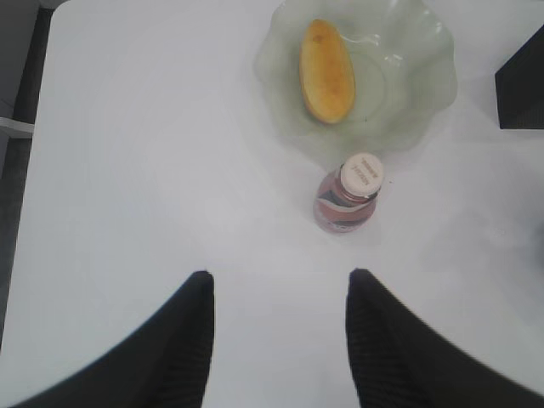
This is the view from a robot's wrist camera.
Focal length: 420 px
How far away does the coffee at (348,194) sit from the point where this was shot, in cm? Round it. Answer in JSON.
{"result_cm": 33}
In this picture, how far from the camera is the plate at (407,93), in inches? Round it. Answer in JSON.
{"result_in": 19}
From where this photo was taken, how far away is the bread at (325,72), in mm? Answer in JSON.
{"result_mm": 445}
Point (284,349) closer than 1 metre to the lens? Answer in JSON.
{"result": true}
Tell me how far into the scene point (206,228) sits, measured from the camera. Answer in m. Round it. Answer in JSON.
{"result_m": 0.48}
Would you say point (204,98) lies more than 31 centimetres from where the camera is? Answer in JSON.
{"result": true}
